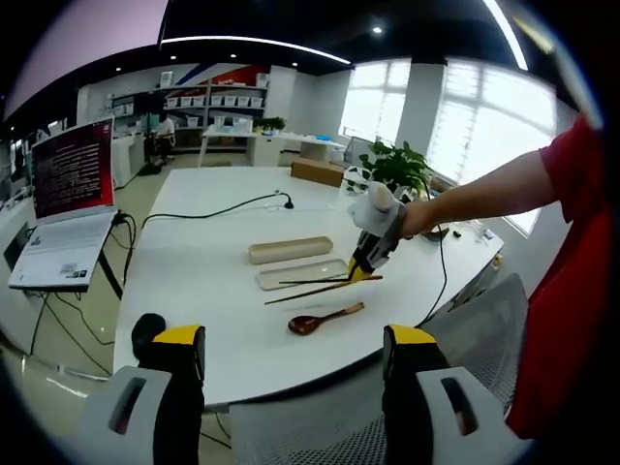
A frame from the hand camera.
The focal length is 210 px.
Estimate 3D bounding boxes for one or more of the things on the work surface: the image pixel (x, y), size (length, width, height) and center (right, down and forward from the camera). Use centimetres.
brown wooden spoon: [300, 325]; [17.7, 3.6, 1.7]; [4.3, 17.3, 38.7] cm

